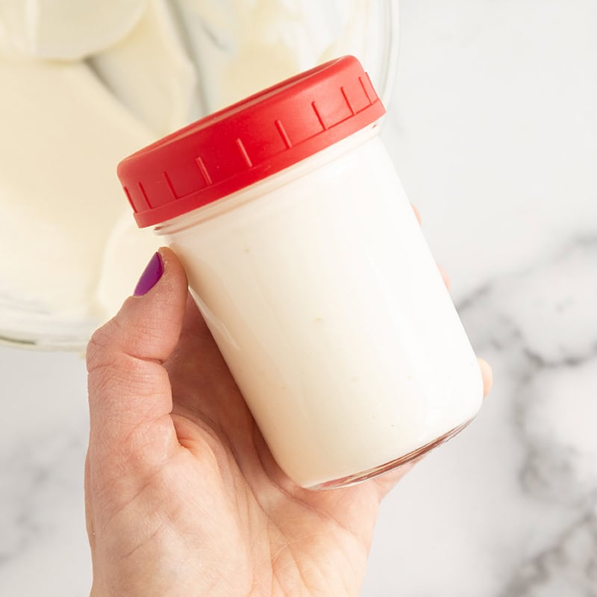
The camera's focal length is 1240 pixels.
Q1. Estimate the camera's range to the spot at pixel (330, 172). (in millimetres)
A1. 382 mm

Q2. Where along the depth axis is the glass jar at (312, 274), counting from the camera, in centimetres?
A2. 38.4 cm

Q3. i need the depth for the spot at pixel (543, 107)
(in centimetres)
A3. 53.5 cm

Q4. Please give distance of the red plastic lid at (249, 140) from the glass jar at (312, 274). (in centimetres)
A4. 4.6 cm

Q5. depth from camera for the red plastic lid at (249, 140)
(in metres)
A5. 0.369 m

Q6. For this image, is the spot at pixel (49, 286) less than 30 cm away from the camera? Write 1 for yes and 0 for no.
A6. 0

